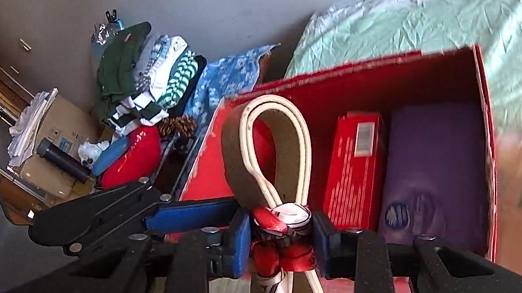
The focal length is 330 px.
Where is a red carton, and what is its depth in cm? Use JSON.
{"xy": [352, 193], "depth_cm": 28.0}
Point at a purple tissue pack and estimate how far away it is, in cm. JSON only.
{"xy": [434, 183], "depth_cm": 25.6}
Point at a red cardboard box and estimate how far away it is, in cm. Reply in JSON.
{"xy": [380, 85], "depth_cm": 30.9}
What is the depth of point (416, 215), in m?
0.249
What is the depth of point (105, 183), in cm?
65.2
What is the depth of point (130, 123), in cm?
78.6
